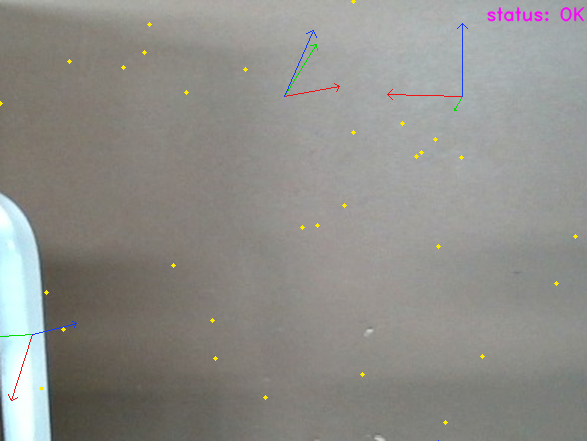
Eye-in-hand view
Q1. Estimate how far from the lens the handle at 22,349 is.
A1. The depth is 126 millimeters.

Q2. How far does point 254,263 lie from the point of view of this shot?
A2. It's 287 millimeters away.

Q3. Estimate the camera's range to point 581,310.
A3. It's 299 millimeters away.

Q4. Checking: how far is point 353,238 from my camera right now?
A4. That's 290 millimeters.

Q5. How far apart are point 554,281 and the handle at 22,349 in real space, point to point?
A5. Best guess: 255 millimeters.

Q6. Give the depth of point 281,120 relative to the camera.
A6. I'd say 285 millimeters.

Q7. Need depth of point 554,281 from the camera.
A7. It's about 297 millimeters away.

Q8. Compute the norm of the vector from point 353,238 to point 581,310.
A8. Around 118 millimeters, point to point.

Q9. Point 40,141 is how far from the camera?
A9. Point 40,141 sits about 277 millimeters away.

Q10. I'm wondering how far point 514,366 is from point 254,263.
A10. Just about 139 millimeters.

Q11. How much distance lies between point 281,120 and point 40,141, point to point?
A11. Roughly 118 millimeters.

